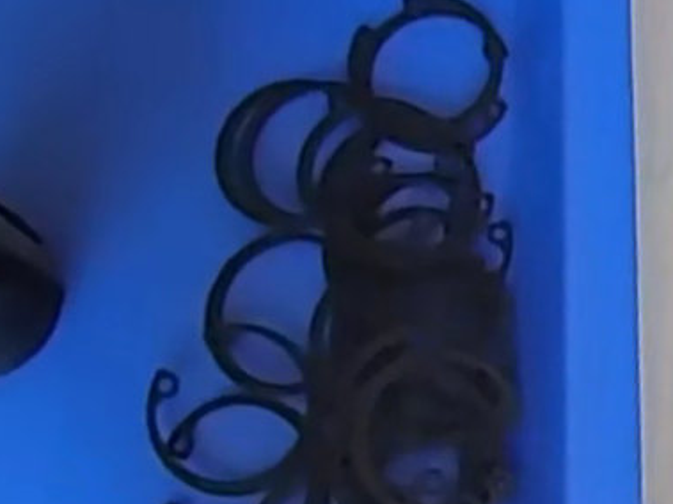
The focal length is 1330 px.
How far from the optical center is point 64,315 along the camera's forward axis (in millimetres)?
301

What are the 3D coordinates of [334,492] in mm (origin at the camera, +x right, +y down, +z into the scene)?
(0, 50, 284)

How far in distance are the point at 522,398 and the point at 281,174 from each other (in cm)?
7.3

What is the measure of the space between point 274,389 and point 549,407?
0.059 meters

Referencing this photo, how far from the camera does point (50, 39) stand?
326mm

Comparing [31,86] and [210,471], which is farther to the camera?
[31,86]

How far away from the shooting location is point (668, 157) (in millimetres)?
304

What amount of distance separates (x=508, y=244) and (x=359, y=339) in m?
0.039

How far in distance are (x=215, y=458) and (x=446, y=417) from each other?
0.049 m

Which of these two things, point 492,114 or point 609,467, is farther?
point 492,114

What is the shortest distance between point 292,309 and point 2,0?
0.107 metres

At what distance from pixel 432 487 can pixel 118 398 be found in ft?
0.233

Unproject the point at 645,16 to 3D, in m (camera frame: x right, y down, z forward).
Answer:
(0.074, -0.056, 0.312)

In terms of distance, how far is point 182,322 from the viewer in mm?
298

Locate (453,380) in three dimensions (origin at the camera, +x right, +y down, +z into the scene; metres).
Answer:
(0.025, 0.027, 0.285)

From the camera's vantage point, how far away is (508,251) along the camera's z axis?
0.293m

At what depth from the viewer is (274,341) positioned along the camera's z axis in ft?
0.966

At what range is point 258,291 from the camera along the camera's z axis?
297 millimetres

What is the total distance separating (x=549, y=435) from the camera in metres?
0.277

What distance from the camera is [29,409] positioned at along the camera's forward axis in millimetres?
297
